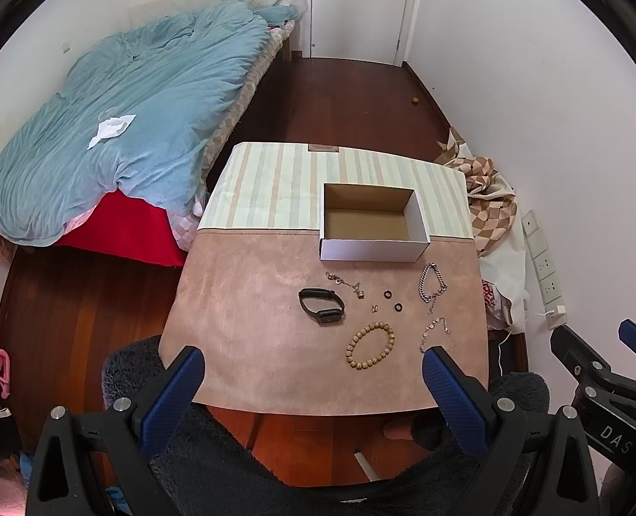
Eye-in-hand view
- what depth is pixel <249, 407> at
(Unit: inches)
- About 13.4 in
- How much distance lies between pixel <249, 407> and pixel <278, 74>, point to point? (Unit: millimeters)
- About 2202 mm
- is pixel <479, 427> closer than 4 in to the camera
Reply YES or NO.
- YES
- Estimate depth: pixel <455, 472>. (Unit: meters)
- About 0.231 m
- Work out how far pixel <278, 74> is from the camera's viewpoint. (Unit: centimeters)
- About 173.8 cm
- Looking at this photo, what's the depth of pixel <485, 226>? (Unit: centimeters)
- About 83.1 cm
